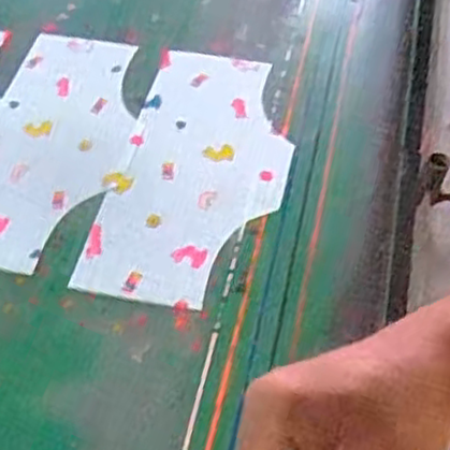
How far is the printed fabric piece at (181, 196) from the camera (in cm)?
71.6
